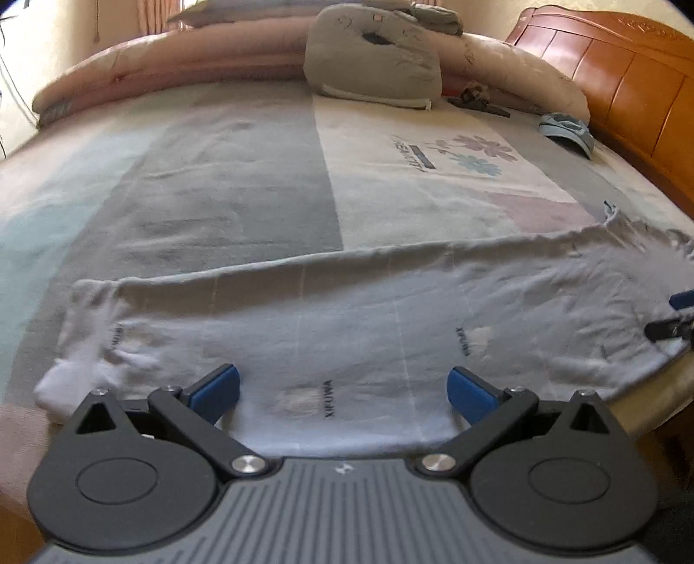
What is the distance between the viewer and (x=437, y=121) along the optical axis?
519 millimetres

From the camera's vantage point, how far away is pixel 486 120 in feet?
1.937

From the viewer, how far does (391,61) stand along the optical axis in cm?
53.5

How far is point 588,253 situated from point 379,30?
668 mm

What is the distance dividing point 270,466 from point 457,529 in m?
0.040

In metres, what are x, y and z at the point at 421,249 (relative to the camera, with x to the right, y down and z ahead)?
(0.054, -0.030, 0.218)

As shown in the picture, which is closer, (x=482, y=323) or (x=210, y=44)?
(x=482, y=323)

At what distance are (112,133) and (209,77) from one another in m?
0.389

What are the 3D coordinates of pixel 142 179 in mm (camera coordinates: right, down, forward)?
(-216, -122, 283)

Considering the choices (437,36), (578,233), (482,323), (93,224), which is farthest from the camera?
(437,36)

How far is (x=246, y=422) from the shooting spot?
0.134 metres

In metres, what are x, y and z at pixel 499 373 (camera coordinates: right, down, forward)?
(0.085, 0.044, 0.160)

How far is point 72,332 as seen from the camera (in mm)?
139

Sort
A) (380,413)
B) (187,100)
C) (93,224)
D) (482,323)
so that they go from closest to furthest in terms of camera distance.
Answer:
1. (380,413)
2. (482,323)
3. (93,224)
4. (187,100)

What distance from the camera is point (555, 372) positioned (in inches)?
6.33

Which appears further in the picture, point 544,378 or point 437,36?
point 437,36

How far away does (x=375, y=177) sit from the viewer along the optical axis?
30.4 cm

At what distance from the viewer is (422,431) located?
0.451 feet

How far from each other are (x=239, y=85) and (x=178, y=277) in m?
0.681

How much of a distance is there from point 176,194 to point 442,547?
31.2cm

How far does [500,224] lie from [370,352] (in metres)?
0.195

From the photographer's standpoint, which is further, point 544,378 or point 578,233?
point 578,233

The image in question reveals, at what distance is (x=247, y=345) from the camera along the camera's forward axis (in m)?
0.161
